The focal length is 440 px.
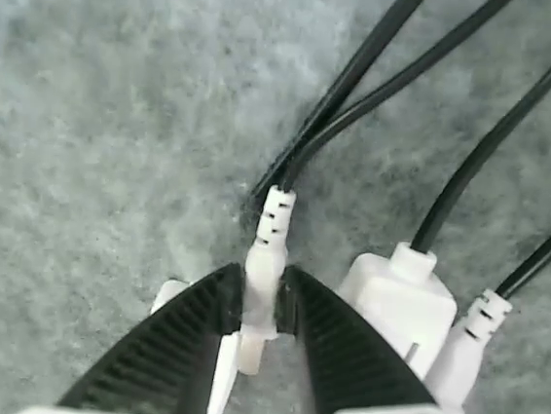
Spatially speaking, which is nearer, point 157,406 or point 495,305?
point 157,406

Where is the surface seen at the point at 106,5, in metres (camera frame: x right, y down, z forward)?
(-0.040, -0.048, 0.106)

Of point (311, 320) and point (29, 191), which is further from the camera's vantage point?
point (29, 191)

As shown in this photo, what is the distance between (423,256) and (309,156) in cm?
4.2

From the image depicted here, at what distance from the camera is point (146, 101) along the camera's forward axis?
115mm

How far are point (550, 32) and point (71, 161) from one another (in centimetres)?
12.8

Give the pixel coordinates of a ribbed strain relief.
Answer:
(269, 219)

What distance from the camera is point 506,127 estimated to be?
115mm

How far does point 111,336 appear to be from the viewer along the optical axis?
0.143 m

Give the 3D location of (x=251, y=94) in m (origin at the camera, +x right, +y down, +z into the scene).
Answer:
(-0.006, -0.029, 0.114)

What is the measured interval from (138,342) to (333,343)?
41 mm

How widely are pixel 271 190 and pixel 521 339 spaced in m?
0.097

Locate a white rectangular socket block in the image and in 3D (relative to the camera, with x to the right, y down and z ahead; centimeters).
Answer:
[396,303], at (3.2, 2.6, 11.7)

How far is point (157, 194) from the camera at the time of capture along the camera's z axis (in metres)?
0.124

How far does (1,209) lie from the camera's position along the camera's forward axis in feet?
0.415

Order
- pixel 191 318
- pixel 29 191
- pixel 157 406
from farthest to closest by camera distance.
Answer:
pixel 29 191 → pixel 191 318 → pixel 157 406

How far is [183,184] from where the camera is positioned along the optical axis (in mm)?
123

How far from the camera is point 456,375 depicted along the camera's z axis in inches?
5.08

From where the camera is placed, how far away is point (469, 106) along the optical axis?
0.115 meters
